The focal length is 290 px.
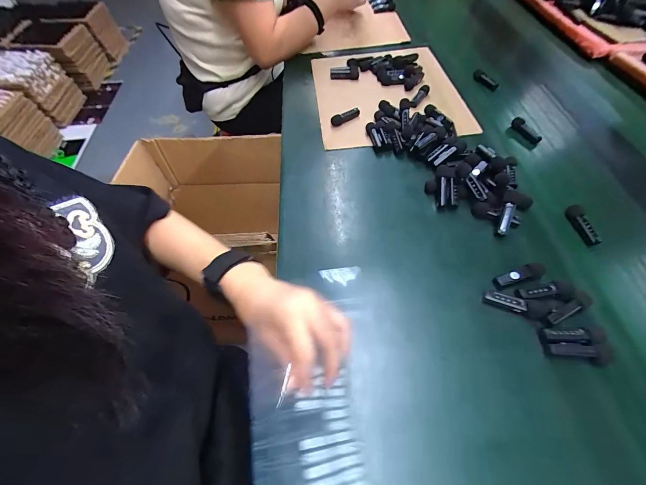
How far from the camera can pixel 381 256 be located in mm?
420

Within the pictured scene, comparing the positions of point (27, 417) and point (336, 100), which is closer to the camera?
point (27, 417)

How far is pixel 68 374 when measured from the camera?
0.16 m

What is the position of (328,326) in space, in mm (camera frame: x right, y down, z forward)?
(5, 69, 238)

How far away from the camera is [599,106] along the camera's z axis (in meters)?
0.65

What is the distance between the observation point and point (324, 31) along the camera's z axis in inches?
30.27

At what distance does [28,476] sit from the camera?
13.5cm

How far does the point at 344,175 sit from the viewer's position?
1.651ft

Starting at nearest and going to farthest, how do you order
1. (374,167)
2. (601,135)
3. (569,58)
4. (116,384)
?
(116,384)
(374,167)
(601,135)
(569,58)

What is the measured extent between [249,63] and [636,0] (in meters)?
0.98

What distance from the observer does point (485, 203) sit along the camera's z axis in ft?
1.40

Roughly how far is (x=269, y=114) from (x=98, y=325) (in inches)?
31.11

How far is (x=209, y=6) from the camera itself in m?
0.69

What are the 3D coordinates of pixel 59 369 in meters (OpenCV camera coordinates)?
(-0.142, 0.069, 0.156)

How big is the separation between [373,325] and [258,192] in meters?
0.60

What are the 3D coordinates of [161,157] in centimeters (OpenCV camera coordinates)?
(-41.9, -22.1, 74.9)

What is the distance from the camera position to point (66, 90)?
196.3 cm

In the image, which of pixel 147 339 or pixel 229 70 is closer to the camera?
pixel 147 339

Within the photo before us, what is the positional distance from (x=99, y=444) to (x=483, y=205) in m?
0.48

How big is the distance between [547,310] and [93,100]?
2.88 meters

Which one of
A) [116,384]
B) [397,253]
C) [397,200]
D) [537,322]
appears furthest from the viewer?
[397,200]

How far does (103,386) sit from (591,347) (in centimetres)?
44.5

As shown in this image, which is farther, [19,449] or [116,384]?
[116,384]
